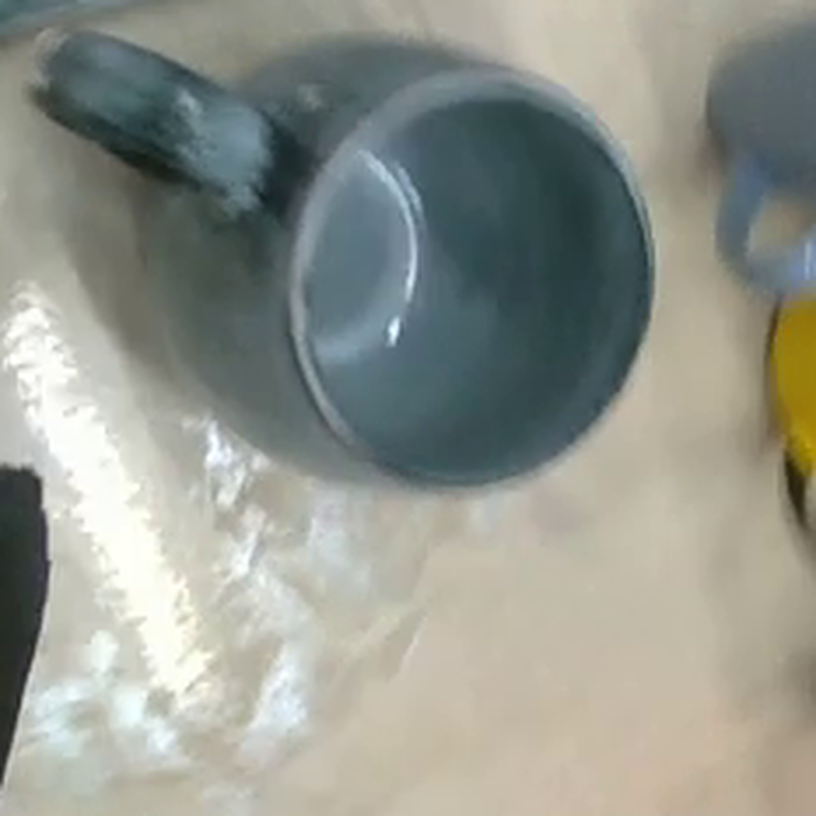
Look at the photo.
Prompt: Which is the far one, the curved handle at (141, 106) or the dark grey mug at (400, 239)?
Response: the dark grey mug

